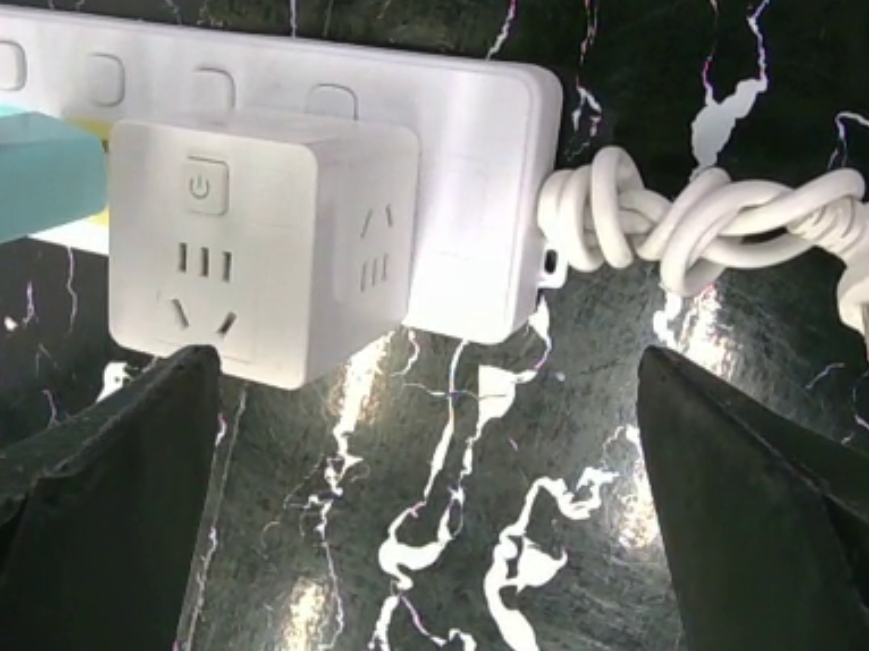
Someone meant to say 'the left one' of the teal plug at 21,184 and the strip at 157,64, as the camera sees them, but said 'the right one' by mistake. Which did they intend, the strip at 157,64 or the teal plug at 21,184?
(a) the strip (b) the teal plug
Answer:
(b)
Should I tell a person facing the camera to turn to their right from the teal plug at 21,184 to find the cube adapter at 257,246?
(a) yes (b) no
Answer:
(b)
